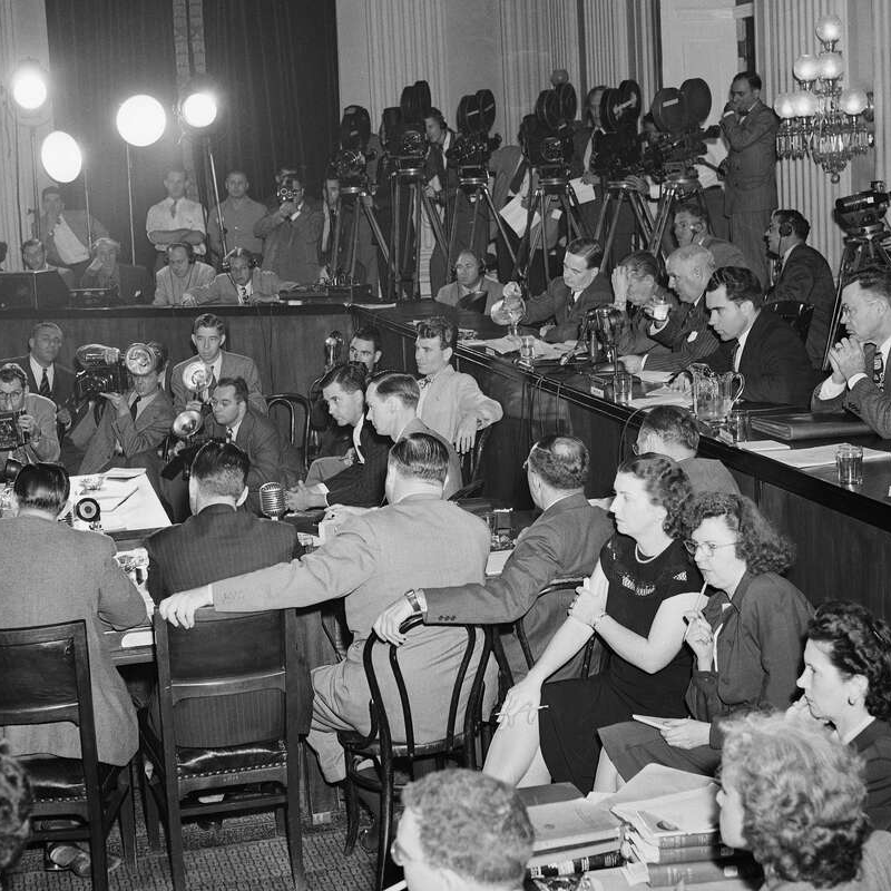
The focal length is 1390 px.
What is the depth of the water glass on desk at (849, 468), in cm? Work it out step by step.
Opposite edges: (850, 443), (848, 487)
Actual size: about 11.4 cm
Size in pixels = sqrt((850 - 848)^2 + (487 - 443)^2) = 44 px
Depth = focal length * actual size / size in pixels = 1390 * 11.4 / 44 = 360.1 cm
